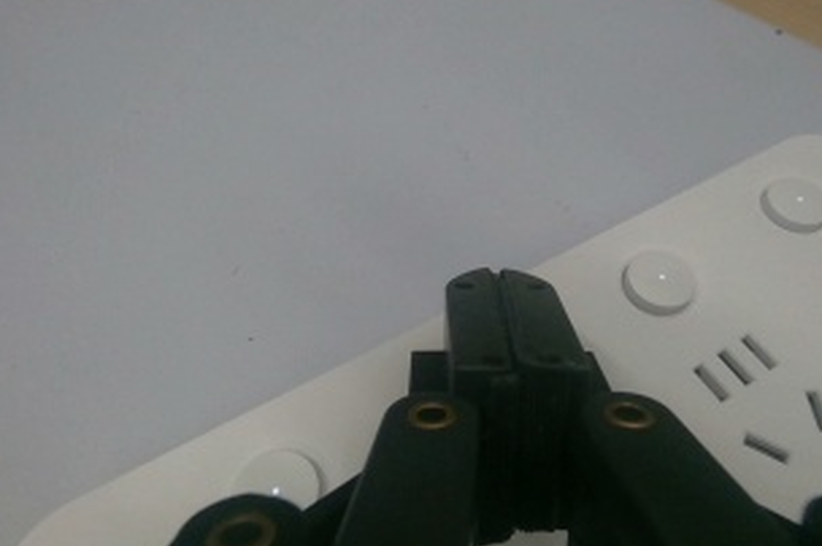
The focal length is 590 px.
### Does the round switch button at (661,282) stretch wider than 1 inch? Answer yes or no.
No

